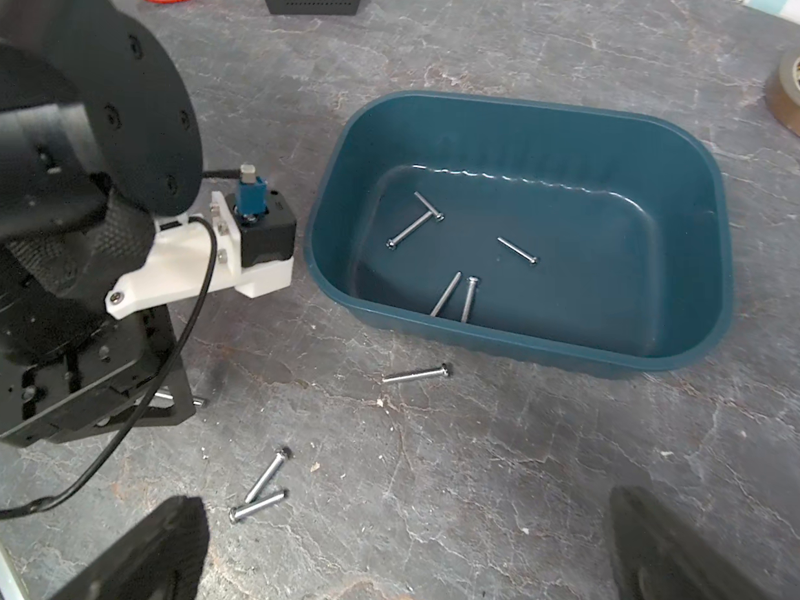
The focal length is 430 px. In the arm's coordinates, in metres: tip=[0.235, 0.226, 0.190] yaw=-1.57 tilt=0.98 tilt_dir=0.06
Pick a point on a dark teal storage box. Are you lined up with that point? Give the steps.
Dark teal storage box: at (532, 139)
Spot straight below the gripper: (434, 540)
Gap right in the image ≈ 0.084 m
Gap up in the image ≈ 0.253 m
Image right, in the arm's axes = (cos(yaw), sin(yaw)) = (cos(-1.57), sin(-1.57)) = (0.001, -1.000)
Image up, in the arm's axes = (-sin(yaw), cos(yaw)) = (1.000, 0.001)
Move = gap right × image right + gap up × image up = 0.084 × (0.001, -1.000) + 0.253 × (1.000, 0.001) = (0.253, -0.084) m
Goal = tip + move = (0.235, 0.226) + (0.253, -0.084) = (0.488, 0.142) m
Length of the move = √(0.253² + (-0.084)²) = 0.267 m
Lined up (within 0.02 m)? 0.267 ≥ 0.02, so no
